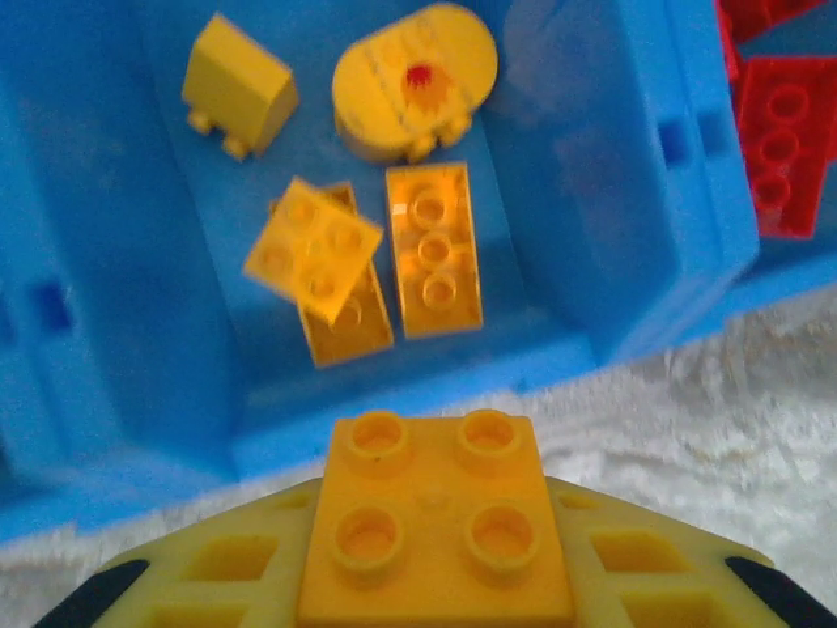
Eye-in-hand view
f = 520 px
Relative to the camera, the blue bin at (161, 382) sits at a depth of 13.5 centimetres.
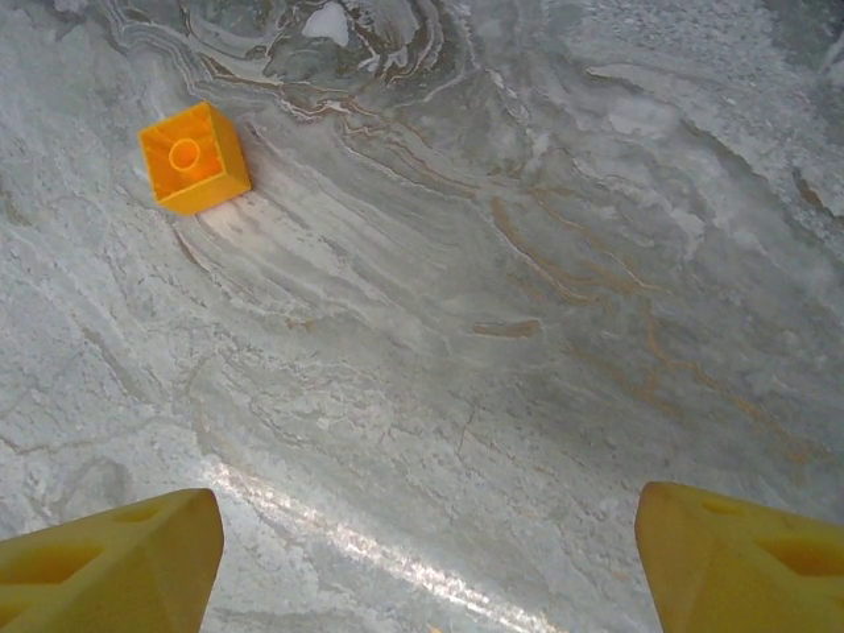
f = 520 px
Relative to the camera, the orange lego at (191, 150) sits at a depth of 20.1 centimetres.
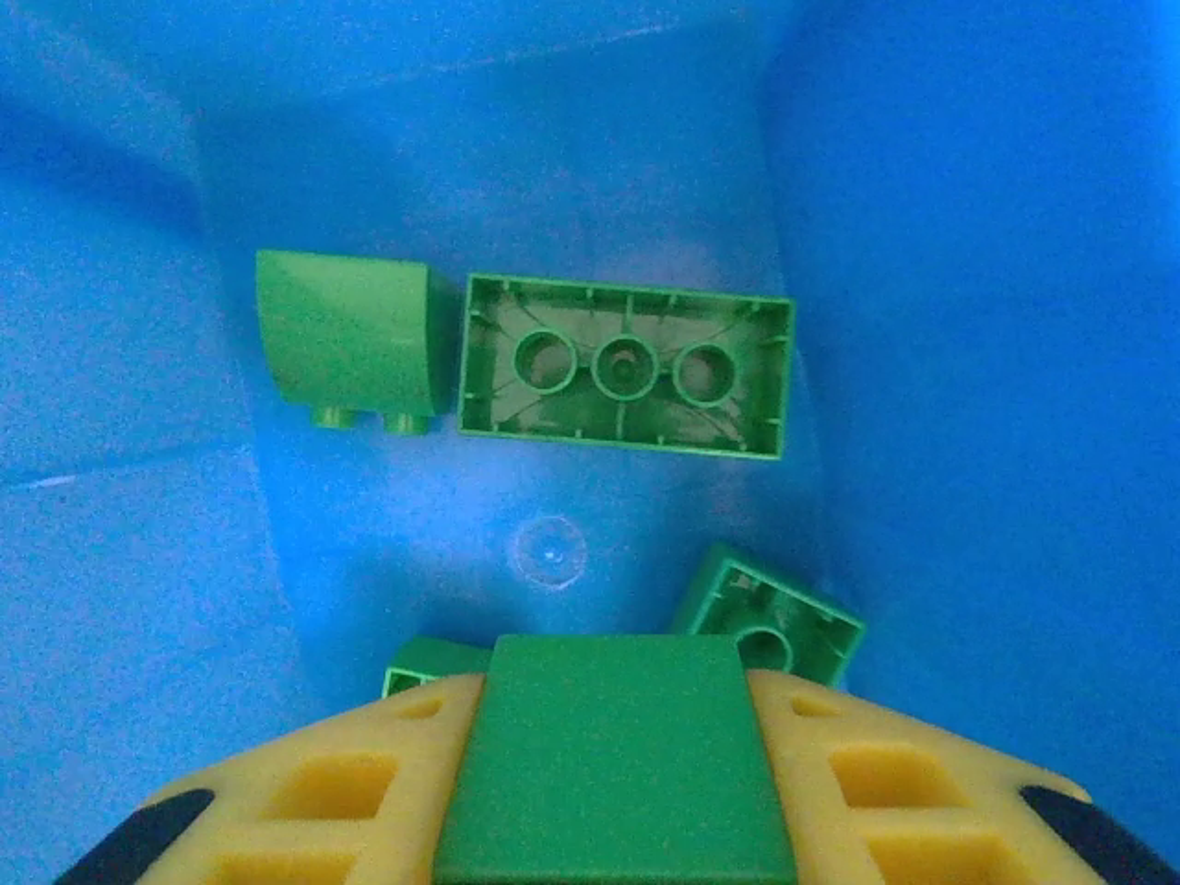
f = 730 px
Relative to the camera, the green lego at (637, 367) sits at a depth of 14.5 centimetres.
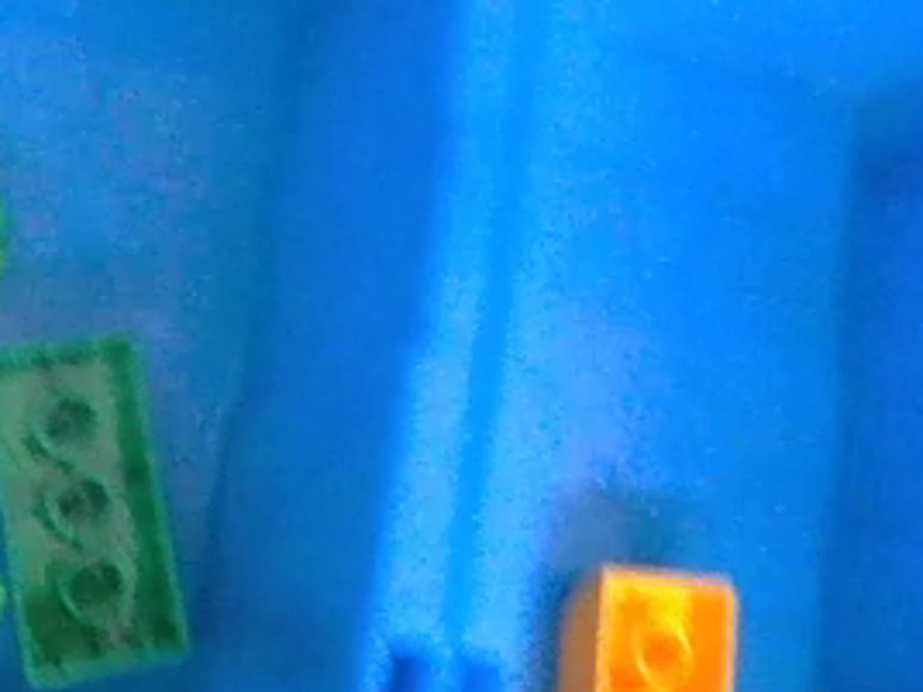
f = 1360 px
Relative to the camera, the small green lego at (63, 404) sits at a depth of 27.1 centimetres.
